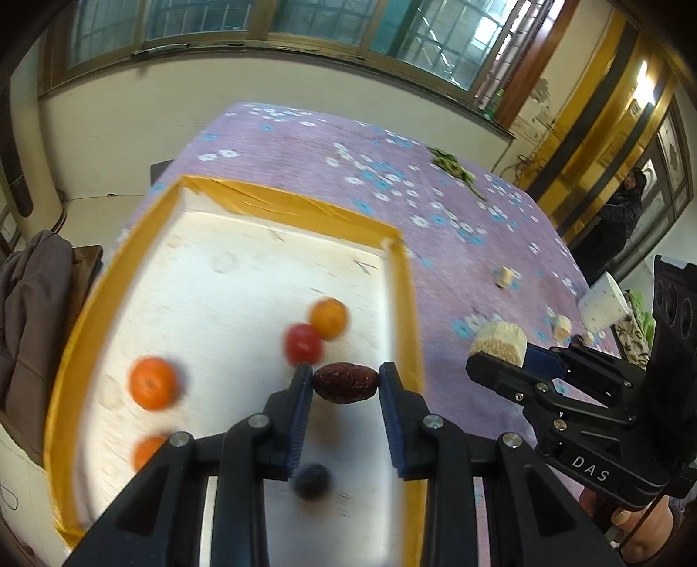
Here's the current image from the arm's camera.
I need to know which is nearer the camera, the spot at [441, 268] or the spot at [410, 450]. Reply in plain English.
Comparing how far the spot at [441, 268] and the spot at [410, 450] are from the camera, the nearer is the spot at [410, 450].
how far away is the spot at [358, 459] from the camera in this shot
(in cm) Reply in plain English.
The spot at [358, 459] sits 16.4 cm from the camera.
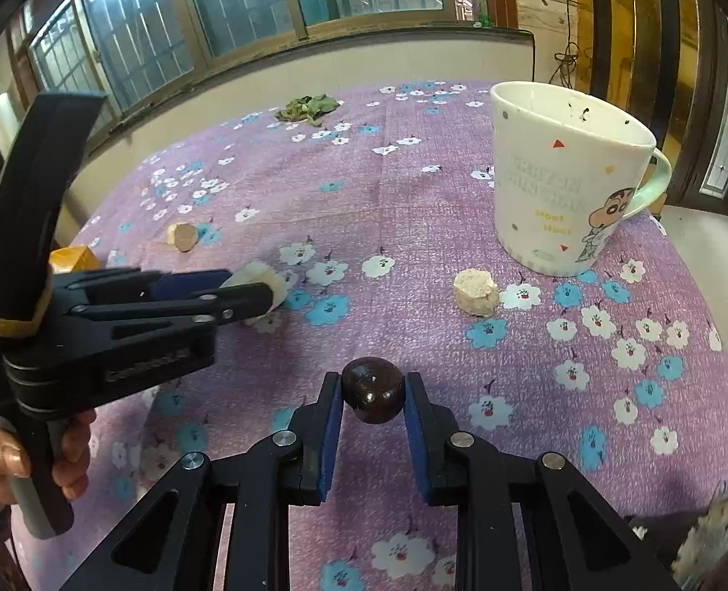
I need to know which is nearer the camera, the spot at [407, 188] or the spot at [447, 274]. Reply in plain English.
Comparing how far the spot at [407, 188] and the spot at [447, 274] are from the camera, the nearer is the spot at [447, 274].
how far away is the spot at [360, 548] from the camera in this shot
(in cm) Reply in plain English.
The spot at [360, 548] sits 10.0 cm from the camera.
